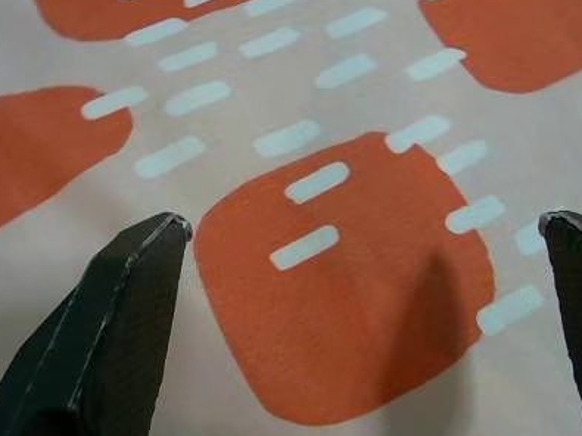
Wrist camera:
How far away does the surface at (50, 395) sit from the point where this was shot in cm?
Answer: 6.9 cm
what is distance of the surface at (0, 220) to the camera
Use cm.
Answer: 14.9 cm
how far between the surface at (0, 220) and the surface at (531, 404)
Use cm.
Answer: 13.5 cm
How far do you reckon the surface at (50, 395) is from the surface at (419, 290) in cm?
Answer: 9.1 cm
